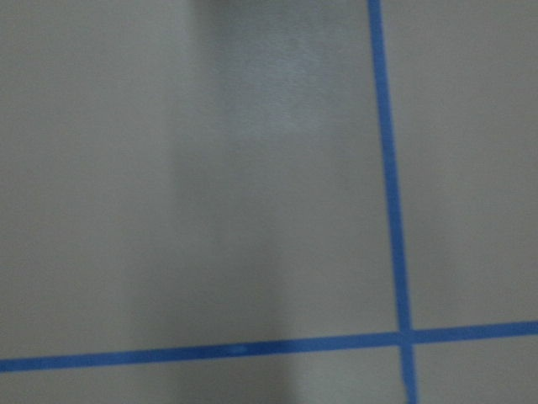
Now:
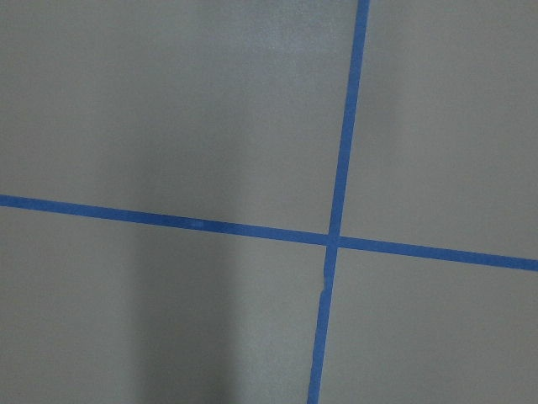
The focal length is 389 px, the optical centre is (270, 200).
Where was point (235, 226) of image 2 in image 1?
[286, 343]
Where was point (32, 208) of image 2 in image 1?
[49, 365]
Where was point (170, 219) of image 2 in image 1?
[208, 349]
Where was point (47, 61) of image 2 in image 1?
[42, 196]
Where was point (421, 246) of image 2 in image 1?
[513, 323]
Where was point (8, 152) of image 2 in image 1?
[14, 306]
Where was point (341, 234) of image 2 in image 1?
[413, 327]
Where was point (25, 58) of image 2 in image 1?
[18, 197]
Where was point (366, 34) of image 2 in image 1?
[389, 92]
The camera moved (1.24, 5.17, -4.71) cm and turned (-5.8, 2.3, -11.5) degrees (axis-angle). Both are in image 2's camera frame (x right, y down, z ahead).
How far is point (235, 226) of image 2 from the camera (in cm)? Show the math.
In image 1: (286, 343)
Lens distortion: small
With the camera's turn undone = (286, 343) rotated by (5.8, -2.3, 11.5) degrees = (246, 299)
Shift in y = 299 - 226 = 73 px
Pixels from centre = 299 - 200 = 99 px
Depth = (focal length * move down - pixels from centre * move ahead) / shift = (389 * 5.17 - 99 * (-4.71)) / 73 = (2011.13 - (-466.29)) / 73 = 2477.42 / 73 = 33.9 cm
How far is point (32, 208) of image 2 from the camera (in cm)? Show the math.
In image 1: (49, 365)
Lens distortion: small
With the camera's turn undone = (49, 365) rotated by (5.8, -2.3, 11.5) degrees = (11, 276)
Shift in y = 276 - 208 = 68 px
Pixels from centre = 276 - 200 = 76 px
Depth = (focal length * move down - pixels from centre * move ahead) / shift = (389 * 5.17 - 76 * (-4.71)) / 68 = (2011.13 - (-357.96)) / 68 = 2369.09 / 68 = 34.8 cm
